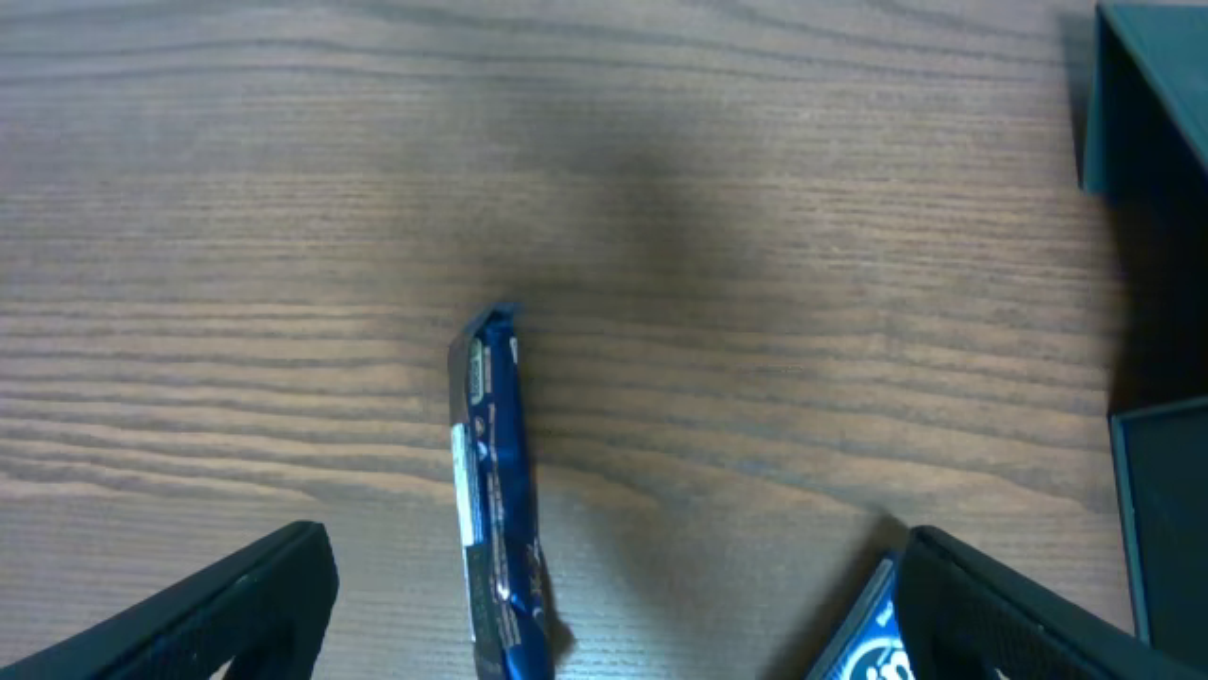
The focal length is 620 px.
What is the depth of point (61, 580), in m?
0.234
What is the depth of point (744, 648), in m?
0.221
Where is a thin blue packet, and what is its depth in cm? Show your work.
Position in the image: (493, 471)
Edge pixels: (458, 498), (533, 490)
Size in the image = sqrt((533 - 458)**2 + (498 - 490)**2) = 75 px
Real size ~ 2.7 cm
Distance = focal length * real size / size in the image = 620 * 2.7 / 75 = 22.3 cm
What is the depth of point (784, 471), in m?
0.237
